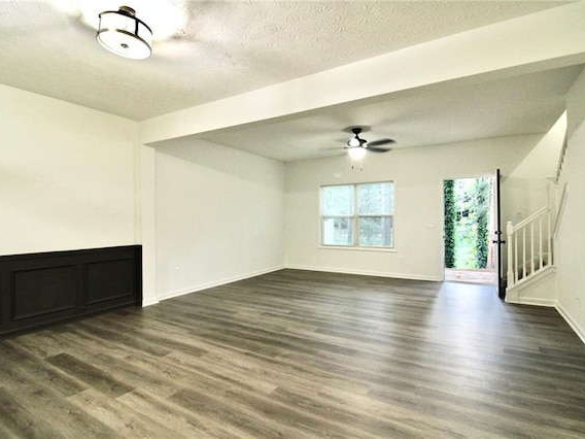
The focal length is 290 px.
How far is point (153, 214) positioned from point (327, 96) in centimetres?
330

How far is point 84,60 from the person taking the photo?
277 cm

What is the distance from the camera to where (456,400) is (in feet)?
6.81

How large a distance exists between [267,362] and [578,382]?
255 centimetres

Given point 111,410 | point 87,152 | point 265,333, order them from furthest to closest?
point 87,152 → point 265,333 → point 111,410

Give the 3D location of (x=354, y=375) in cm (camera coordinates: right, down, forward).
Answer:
(53, 132, 244)

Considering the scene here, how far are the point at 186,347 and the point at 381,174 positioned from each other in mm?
5332

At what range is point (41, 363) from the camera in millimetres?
2758

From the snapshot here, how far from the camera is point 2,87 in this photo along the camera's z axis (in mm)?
3323

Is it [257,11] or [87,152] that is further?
[87,152]

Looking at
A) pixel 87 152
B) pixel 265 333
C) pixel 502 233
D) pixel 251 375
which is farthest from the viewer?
pixel 502 233

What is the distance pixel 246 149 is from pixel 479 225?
6.57m

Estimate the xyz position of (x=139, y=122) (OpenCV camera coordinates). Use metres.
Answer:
(-2.36, -1.51, 4.56)

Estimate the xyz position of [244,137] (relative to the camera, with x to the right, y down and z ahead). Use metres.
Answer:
(-0.88, -1.51, 5.38)

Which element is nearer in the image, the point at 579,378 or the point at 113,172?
the point at 579,378

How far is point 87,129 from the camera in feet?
13.2

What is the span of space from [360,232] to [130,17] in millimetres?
5995

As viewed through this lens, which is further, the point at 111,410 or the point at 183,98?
the point at 183,98

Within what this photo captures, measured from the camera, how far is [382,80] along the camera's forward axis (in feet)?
8.69

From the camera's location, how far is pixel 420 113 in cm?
411

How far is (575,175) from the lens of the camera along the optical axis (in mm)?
3235

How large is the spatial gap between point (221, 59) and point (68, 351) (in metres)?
3.26

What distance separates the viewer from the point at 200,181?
5521 millimetres
